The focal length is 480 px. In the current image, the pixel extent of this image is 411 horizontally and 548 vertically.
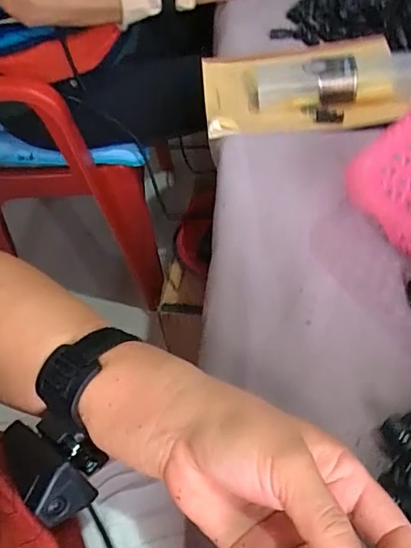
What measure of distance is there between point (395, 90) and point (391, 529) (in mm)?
412

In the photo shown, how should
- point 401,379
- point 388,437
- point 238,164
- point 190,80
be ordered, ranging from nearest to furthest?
point 388,437 < point 401,379 < point 238,164 < point 190,80

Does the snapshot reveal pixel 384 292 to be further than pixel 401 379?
Yes

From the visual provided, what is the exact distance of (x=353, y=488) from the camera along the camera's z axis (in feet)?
0.713

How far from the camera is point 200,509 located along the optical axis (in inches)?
8.69

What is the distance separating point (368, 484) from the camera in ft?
0.719

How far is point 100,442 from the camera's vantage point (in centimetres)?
26.0

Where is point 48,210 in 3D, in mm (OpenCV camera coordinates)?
(-366, -144, 1157)

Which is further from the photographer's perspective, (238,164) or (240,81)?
(240,81)

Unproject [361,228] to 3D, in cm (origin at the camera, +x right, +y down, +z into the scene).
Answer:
(12.7, -3.6, 38.1)

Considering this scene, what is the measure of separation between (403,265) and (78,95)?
1.814 feet

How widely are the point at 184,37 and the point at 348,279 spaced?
55.5 centimetres

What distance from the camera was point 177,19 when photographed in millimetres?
708

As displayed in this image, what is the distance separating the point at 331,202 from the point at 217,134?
0.487 feet

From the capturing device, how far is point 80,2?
0.601 meters

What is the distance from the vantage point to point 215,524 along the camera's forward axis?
22.2 cm

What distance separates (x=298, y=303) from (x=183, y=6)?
0.512 m

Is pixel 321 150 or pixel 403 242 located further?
pixel 321 150

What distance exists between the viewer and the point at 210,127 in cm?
48.1

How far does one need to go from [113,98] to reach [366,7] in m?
0.365

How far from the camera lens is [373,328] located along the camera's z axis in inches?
13.06

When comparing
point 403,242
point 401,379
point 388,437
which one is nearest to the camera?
point 388,437

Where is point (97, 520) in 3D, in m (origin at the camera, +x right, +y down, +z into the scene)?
(-0.077, 0.177, 0.332)
